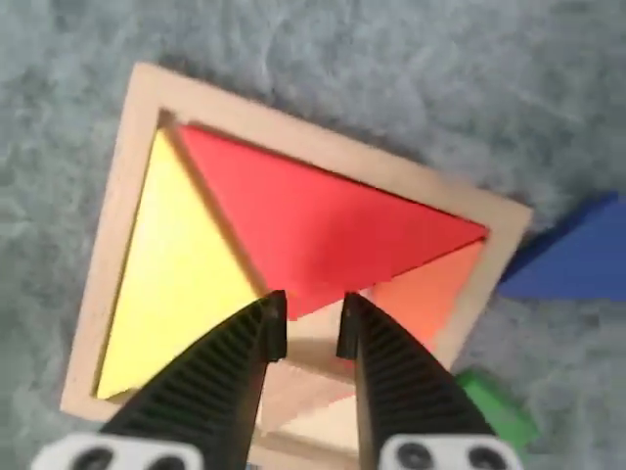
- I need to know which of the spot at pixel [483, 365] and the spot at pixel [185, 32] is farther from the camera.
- the spot at pixel [483, 365]
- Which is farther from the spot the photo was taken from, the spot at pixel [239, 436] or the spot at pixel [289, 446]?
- the spot at pixel [289, 446]
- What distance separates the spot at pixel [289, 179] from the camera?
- ~0.136 m
